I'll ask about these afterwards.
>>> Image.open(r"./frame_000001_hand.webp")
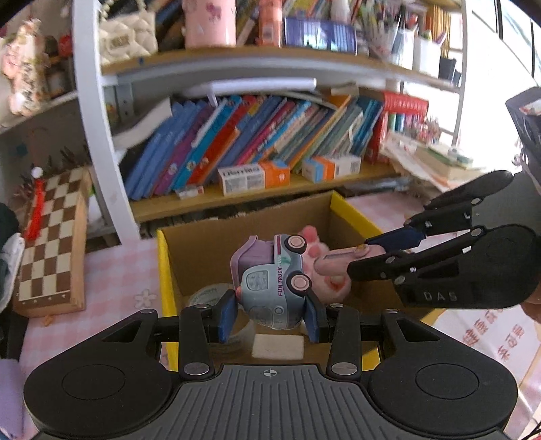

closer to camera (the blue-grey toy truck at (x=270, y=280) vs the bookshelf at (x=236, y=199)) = The blue-grey toy truck
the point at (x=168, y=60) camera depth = 12 inches
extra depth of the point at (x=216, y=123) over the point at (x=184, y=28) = 7 inches
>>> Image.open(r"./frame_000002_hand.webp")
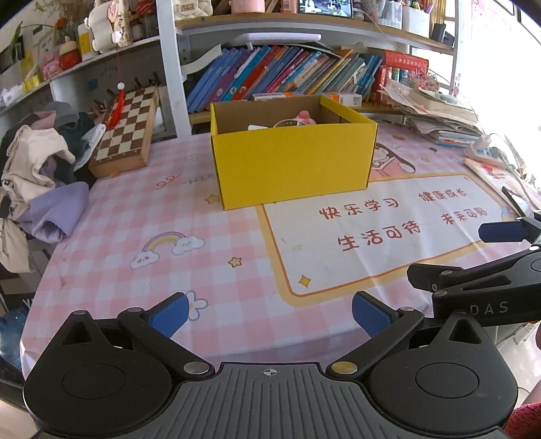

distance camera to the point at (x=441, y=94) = 21 inches
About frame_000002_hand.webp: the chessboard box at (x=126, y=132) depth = 19 inches
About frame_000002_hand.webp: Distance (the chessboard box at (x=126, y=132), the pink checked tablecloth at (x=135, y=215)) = 11 inches
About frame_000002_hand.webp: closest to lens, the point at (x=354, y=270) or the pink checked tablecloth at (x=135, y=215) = The point at (x=354, y=270)
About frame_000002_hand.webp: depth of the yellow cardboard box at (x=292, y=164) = 13 inches
